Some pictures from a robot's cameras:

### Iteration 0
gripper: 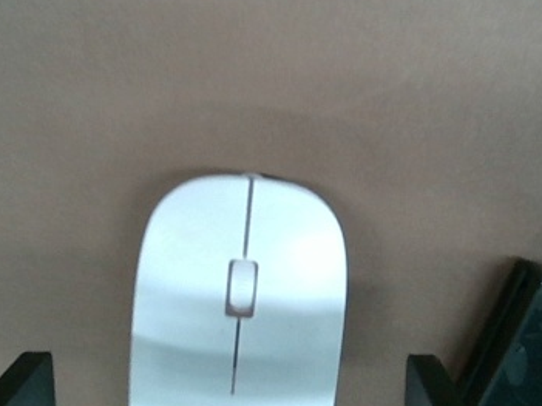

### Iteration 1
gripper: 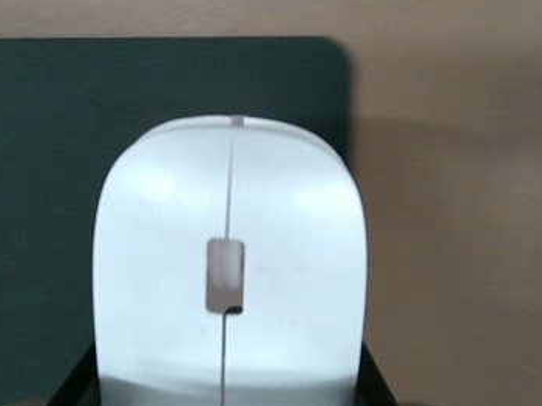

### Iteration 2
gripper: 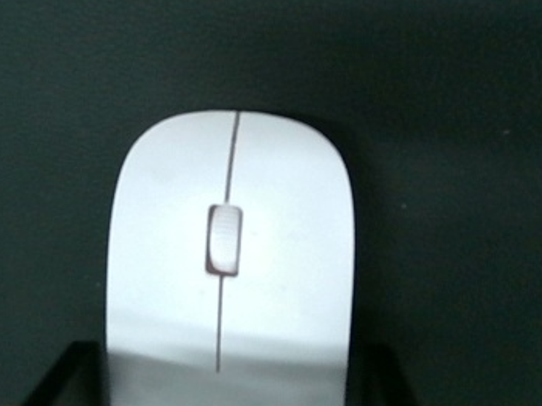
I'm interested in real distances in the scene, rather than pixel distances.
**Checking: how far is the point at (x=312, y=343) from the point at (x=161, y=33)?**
0.082 m

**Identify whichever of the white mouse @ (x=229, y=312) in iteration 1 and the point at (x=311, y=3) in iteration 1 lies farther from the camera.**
the point at (x=311, y=3) in iteration 1

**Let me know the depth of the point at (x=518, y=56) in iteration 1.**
0.171 m

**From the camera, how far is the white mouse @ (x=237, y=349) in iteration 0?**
0.160 m

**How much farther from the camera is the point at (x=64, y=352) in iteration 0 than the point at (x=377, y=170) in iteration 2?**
0.046 m

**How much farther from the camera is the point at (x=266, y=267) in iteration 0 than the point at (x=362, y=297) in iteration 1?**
0.030 m

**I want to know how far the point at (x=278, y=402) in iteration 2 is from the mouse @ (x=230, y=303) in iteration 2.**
0.028 m

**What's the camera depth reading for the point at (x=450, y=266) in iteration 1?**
0.190 m

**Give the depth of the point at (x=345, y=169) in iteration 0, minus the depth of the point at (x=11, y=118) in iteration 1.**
-0.031 m

